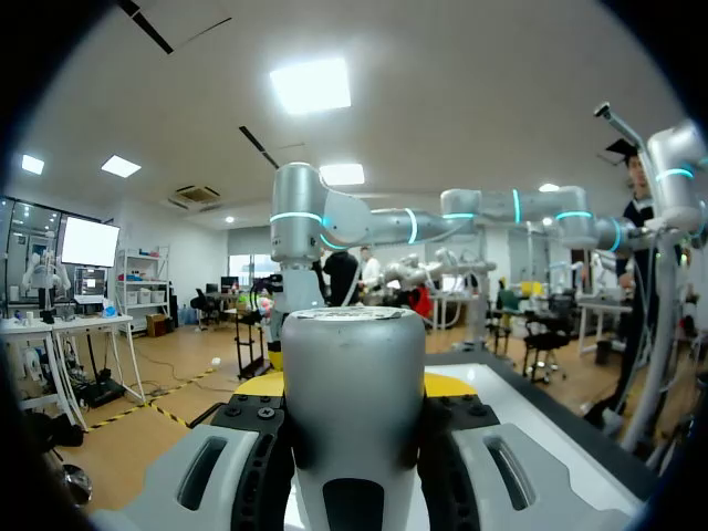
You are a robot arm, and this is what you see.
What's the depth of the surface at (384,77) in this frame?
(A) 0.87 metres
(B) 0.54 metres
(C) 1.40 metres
(C) 1.40 metres
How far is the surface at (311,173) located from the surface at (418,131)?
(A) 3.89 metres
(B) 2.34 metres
(B) 2.34 metres
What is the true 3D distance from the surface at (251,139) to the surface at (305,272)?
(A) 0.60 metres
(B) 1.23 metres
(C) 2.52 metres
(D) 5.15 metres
(C) 2.52 metres
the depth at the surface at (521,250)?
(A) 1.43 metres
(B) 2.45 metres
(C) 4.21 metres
(C) 4.21 metres
